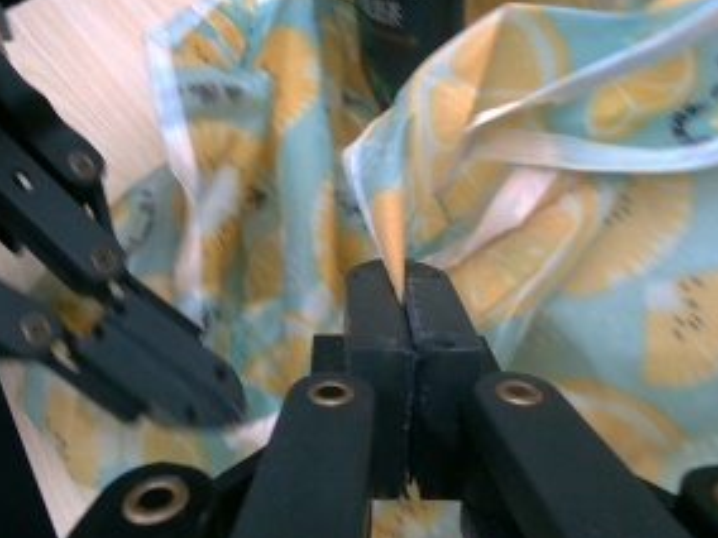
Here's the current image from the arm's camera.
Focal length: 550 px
From the camera's viewpoint, is the surface at 532,279 closer in than the surface at 117,16? (yes/no)
=> yes
The surface at 522,395 vs the surface at 142,362: is the first one farther from the camera? (yes/no)
=> no
depth of the surface at 163,311
=> about 13.3 cm
The surface at 696,322 is how far from the camera?
=> about 12.1 cm
How far back from the lens is the surface at 615,266?
=> about 11.0 cm
Straight-line distance, the surface at 615,266 to the surface at 117,16?
=> about 31.2 cm
